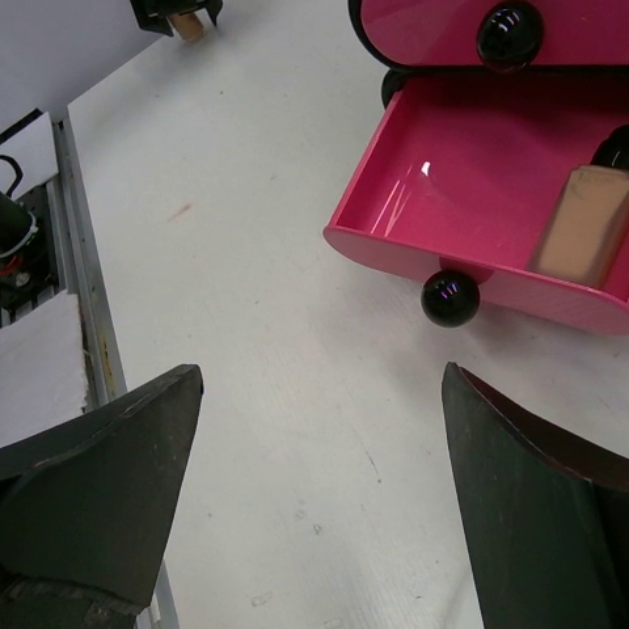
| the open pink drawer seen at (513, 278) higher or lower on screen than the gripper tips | Higher |
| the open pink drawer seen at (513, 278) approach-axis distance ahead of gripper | 8.7 centimeters |
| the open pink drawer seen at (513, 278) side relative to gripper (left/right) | Right |
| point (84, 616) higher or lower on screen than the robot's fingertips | Lower |
